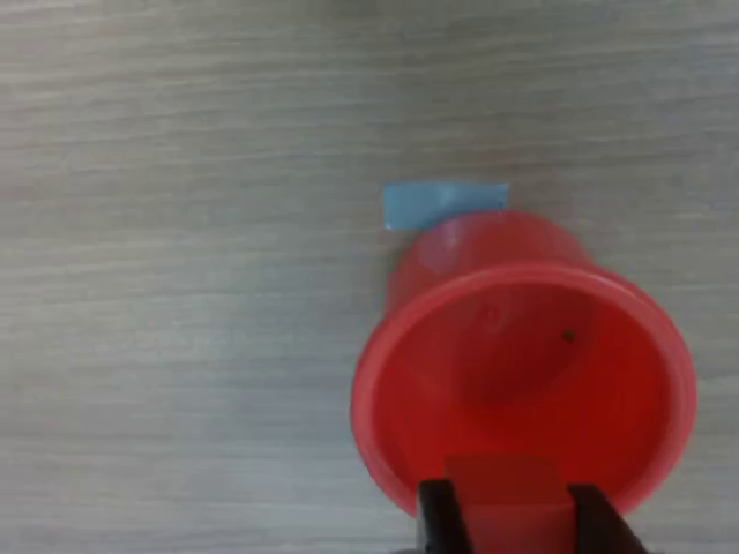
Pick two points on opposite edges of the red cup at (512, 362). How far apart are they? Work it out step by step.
True span ≈ 8.8 cm
Edge pixels: (360, 364), (690, 360)
Apparent span = √((690 - 360)² + (364 - 360)²) = 330 px
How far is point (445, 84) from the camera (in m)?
0.236
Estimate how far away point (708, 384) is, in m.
0.277
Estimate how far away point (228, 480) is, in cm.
30.6
